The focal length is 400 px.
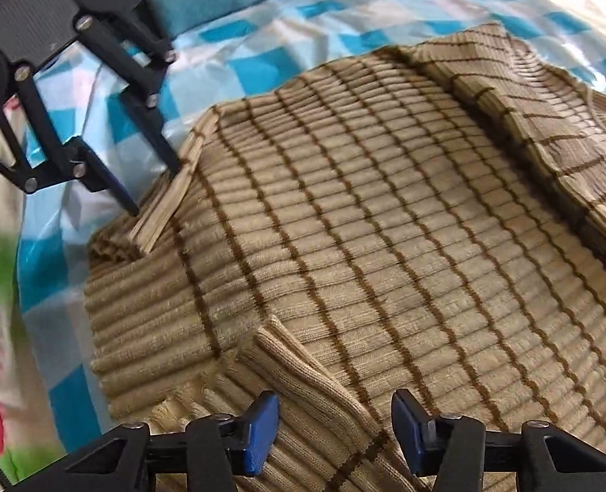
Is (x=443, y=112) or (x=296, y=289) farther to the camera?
(x=443, y=112)

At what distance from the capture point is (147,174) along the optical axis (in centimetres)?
26.4

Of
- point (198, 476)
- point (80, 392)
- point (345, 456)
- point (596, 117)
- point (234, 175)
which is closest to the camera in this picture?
point (198, 476)

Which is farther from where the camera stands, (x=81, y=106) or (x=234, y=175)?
(x=81, y=106)

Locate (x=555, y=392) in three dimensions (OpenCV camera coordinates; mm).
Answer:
(131, 73, 165)

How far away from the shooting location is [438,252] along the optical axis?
22.0 centimetres

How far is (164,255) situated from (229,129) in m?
0.116

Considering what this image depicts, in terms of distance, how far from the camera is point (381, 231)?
0.229 meters

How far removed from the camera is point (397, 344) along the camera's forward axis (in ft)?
0.602

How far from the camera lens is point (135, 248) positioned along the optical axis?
0.222 metres

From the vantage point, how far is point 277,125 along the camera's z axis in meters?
0.283

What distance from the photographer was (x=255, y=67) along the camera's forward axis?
0.330 m

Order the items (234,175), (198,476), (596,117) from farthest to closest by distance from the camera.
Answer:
(596,117) > (234,175) > (198,476)

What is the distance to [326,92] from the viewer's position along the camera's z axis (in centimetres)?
30.3

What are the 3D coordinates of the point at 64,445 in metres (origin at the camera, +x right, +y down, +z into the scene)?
(-0.138, 0.105, 0.171)

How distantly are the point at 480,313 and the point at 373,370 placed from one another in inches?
2.79

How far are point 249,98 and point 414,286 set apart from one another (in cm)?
20.1

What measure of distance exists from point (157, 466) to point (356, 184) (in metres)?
0.211

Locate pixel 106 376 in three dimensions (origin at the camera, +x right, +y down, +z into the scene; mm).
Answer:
(-107, 66, 184)

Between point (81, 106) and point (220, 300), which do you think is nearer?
point (220, 300)

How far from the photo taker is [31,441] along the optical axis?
6.88 inches

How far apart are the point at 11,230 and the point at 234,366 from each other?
0.207 metres

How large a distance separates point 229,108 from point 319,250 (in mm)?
151
